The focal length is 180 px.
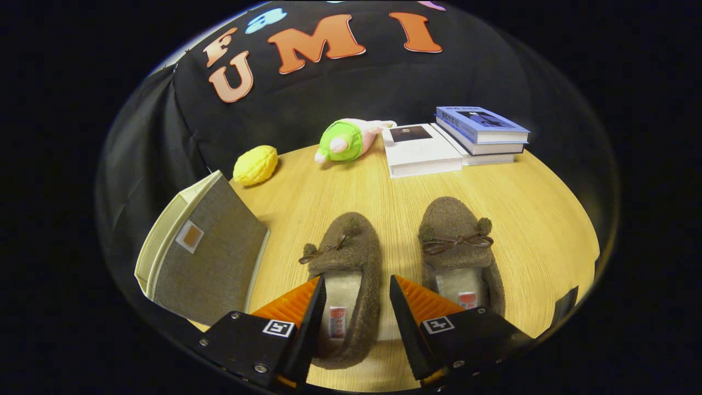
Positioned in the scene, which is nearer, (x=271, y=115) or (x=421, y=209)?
(x=421, y=209)

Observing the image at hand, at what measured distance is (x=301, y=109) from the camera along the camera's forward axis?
64.0 cm

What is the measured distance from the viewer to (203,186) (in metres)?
0.20

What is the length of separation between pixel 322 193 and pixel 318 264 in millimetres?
255

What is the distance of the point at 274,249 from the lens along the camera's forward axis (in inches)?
12.08

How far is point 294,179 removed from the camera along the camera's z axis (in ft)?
1.61

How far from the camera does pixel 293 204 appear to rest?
1.315 feet

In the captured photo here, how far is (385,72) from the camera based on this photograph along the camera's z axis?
48.9 cm

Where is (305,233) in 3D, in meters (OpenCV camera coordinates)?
(-0.092, 0.060, 0.318)

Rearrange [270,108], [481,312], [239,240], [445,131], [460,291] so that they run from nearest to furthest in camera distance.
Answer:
[481,312] < [460,291] < [239,240] < [445,131] < [270,108]

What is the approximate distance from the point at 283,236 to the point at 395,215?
0.22m

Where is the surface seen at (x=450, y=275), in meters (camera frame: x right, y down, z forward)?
(0.095, 0.082, 0.150)

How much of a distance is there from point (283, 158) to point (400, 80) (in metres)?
0.58

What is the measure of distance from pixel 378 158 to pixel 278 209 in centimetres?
28.4

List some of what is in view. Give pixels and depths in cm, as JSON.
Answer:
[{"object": "white book", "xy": [419, 150], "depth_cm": 36.2}, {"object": "storage box", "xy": [211, 252], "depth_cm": 18.5}, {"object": "wooden table", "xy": [307, 191], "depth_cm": 42.1}, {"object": "yellow plush toy", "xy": [256, 164], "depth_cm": 49.0}, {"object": "black cloth wall", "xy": [340, 92], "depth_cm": 57.6}]

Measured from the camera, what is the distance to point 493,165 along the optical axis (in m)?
0.30

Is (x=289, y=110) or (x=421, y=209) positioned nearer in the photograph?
(x=421, y=209)

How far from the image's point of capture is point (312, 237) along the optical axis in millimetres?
305
